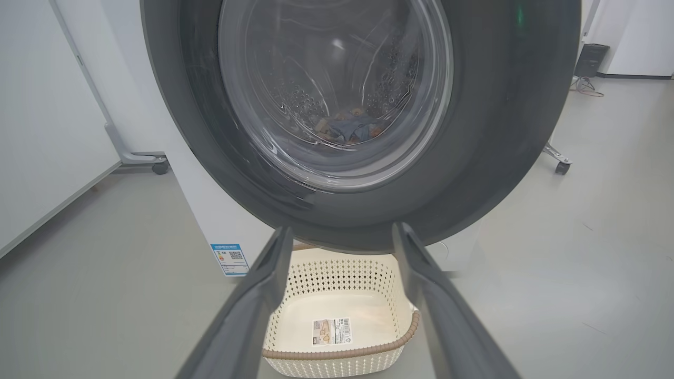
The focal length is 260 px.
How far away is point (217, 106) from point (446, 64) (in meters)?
0.304

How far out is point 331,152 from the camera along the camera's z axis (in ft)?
1.380

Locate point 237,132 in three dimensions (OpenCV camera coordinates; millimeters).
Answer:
(-145, -99, 372)

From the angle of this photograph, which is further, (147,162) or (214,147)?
(147,162)

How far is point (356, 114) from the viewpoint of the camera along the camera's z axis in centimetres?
40.8

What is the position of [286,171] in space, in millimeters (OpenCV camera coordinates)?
(-79, -46, 398)

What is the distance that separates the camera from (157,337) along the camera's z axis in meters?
0.471

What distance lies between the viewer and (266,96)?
385mm

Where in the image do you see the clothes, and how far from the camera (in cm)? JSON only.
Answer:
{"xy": [347, 129], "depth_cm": 41.6}

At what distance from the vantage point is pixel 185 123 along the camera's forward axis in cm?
34.1

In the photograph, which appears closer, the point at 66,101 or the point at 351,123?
the point at 351,123

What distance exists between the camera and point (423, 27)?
0.314 meters

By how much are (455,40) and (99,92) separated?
119.9 centimetres

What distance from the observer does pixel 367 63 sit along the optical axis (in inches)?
14.56

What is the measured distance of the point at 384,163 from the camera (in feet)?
1.294

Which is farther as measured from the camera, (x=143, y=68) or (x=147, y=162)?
(x=147, y=162)

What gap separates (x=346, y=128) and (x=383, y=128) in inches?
2.35
